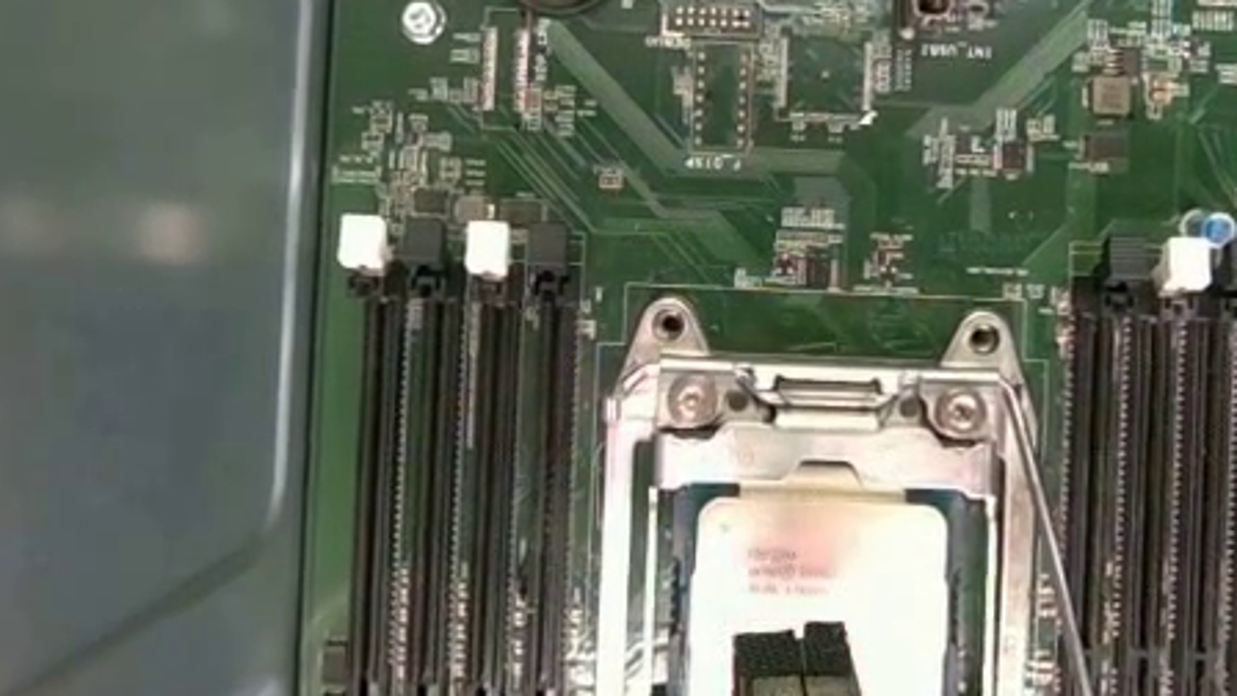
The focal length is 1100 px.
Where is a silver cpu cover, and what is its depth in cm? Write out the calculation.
Pixel: (782, 495)
Edges: (602, 541), (1033, 553)
Apparent span = sqrt((1033 - 602)**2 + (553 - 541)**2) = 431 px
True span ~ 7.5 cm
Distance from the camera = focal length * true span / apparent span = 1100 * 7.5 / 431 = 19.1 cm
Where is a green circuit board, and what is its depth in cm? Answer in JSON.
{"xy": [746, 136], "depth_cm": 19.6}
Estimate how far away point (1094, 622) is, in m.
0.191
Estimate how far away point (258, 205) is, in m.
0.175
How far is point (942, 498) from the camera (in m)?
0.188
